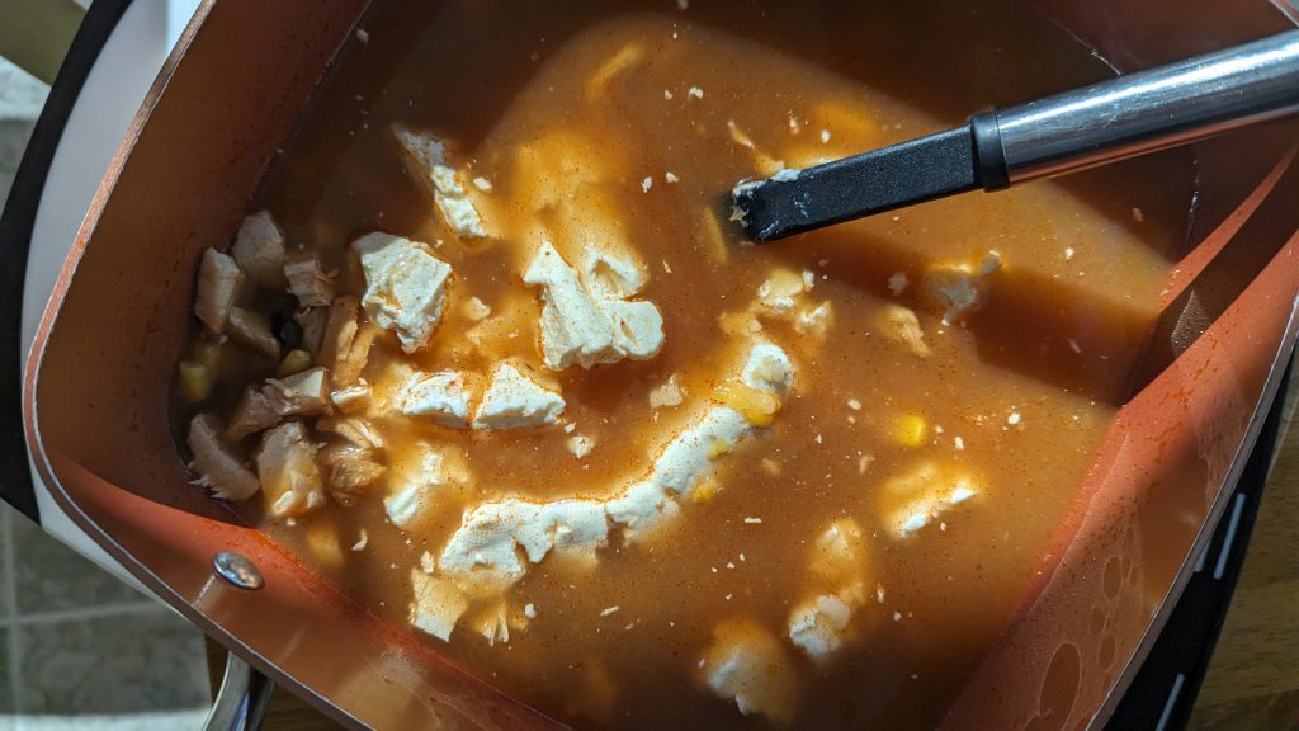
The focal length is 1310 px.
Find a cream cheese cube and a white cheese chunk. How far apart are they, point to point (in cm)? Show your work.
Cream cheese cube: at (593, 310), depth ≈ 30.4 cm
White cheese chunk: at (619, 509), depth ≈ 30.8 cm
Offset in the image plane ≈ 4.7 cm
Depth offset = 30.8 - 30.4 = 0.4 cm
Total distance = √(offset in the image plane² + depth offset²) = √(4.7² + 0.4²) = 4.7 cm
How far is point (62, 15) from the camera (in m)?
0.300
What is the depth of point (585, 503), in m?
0.309
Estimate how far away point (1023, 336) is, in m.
0.314
